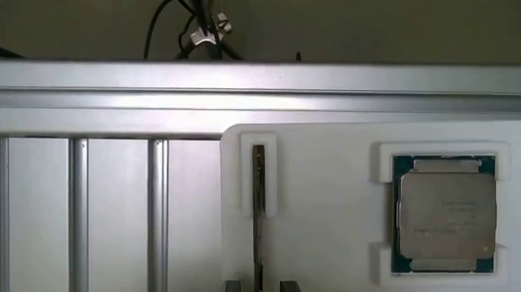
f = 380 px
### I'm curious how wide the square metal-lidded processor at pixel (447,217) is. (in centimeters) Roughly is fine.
4 cm

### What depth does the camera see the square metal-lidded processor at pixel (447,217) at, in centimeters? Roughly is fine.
16 cm

